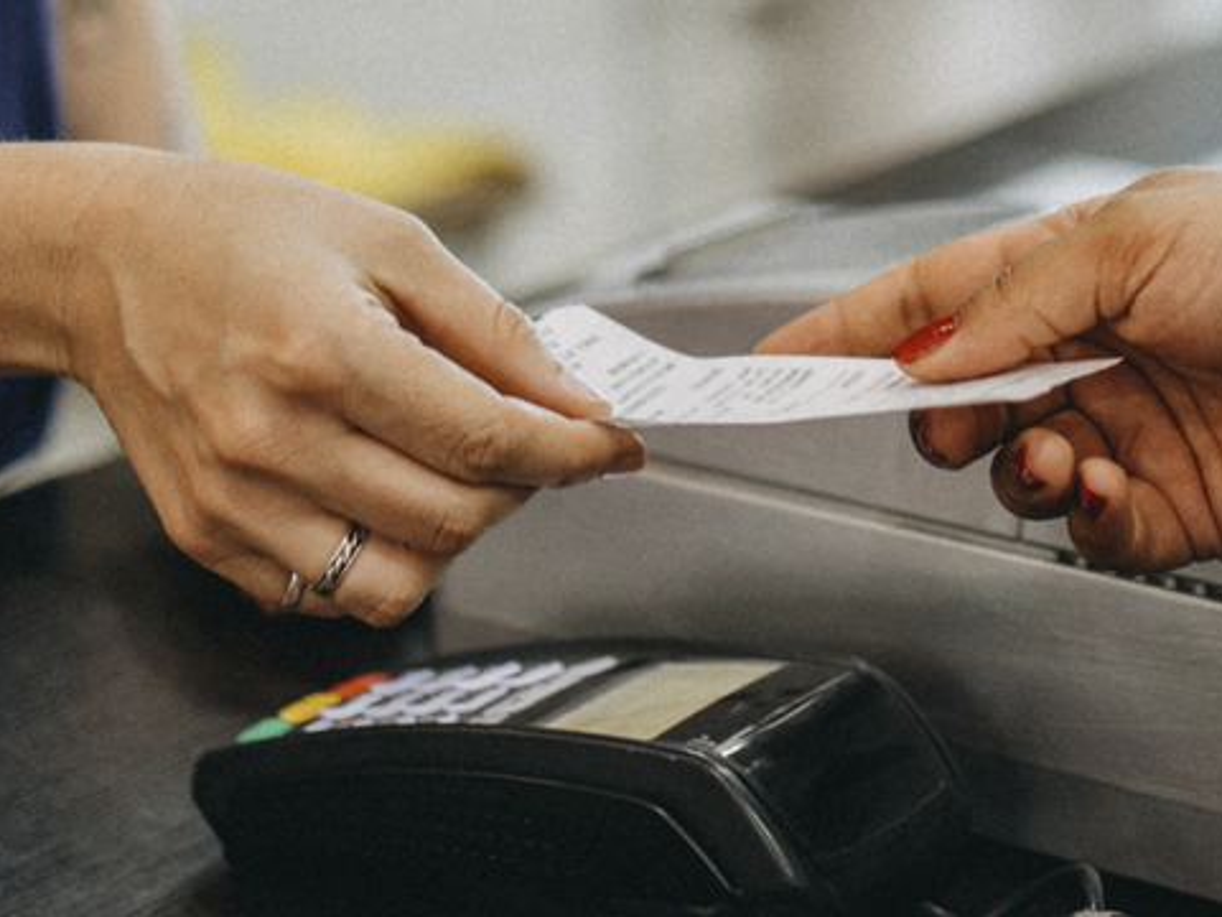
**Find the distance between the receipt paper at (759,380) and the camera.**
About 22.1 in

